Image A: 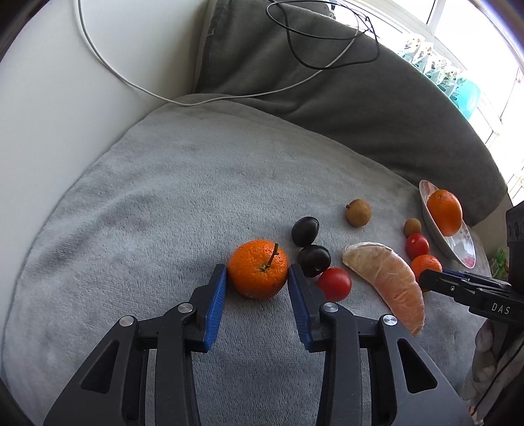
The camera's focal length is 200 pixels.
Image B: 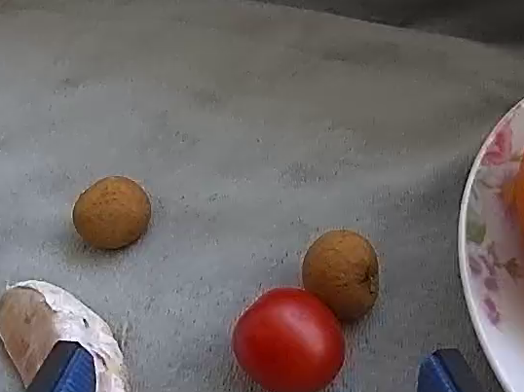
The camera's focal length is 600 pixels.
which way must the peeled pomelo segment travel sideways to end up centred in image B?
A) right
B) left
A)
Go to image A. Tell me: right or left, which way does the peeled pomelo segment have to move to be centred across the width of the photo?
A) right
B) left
B)
